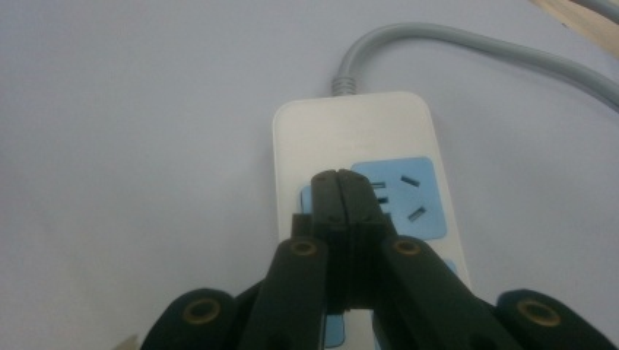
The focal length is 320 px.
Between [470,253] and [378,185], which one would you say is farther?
[470,253]

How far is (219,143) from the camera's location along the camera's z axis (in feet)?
0.559

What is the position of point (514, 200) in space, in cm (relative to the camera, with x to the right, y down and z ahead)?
(10.4, 1.3, 15.9)

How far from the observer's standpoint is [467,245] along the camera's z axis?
152 millimetres

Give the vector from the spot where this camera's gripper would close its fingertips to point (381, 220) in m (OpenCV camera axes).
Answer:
(0.009, 0.005, -0.034)

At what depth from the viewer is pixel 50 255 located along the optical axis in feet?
0.501

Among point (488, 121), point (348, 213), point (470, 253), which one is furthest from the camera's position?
point (488, 121)

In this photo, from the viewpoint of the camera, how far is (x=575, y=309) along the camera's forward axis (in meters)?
0.143

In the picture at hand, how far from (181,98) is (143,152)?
37 millimetres

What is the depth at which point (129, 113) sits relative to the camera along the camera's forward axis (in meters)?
0.176

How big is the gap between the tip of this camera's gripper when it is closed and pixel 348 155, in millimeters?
29

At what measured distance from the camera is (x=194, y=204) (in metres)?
0.160

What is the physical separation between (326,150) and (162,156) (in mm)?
91

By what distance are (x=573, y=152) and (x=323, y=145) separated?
0.137m

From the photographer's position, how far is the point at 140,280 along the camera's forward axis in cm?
14.9

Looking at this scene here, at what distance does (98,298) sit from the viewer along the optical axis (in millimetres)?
146

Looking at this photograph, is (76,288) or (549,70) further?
(549,70)

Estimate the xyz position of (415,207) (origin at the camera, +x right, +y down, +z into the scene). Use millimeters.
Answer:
(43, 13, 127)

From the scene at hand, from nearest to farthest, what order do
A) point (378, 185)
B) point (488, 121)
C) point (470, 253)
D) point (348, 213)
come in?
point (348, 213) → point (378, 185) → point (470, 253) → point (488, 121)

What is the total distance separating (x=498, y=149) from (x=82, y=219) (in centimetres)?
21.7

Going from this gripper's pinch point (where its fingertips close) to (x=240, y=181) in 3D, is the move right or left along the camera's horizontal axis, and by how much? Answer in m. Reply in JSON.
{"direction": "left", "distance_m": 0.044}

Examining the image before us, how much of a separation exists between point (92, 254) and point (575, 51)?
28.7 cm

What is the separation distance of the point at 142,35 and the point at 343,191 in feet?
0.579

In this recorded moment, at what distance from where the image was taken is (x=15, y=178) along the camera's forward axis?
165mm

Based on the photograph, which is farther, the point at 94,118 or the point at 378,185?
the point at 94,118

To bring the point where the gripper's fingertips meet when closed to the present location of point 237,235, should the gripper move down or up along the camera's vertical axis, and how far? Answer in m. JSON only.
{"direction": "down", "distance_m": 0.023}

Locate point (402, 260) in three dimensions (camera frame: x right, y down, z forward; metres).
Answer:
(0.020, 0.018, 0.067)
